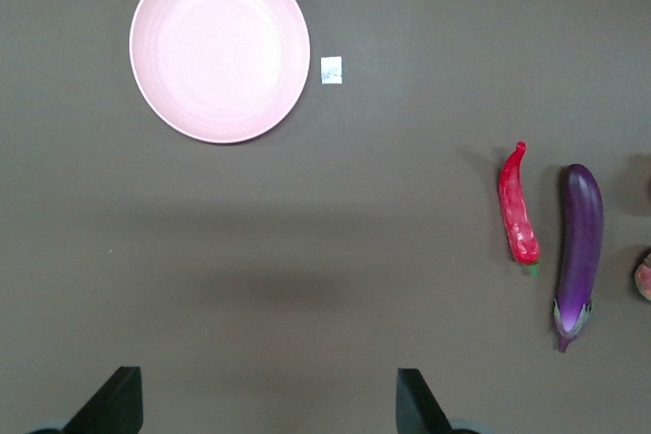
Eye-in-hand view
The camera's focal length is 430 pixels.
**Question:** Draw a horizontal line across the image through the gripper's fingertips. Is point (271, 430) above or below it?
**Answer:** Below.

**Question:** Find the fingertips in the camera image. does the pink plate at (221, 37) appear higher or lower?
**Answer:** Higher.

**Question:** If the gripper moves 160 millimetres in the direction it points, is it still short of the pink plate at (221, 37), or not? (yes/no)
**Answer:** Yes.

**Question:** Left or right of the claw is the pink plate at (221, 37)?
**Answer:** Left.

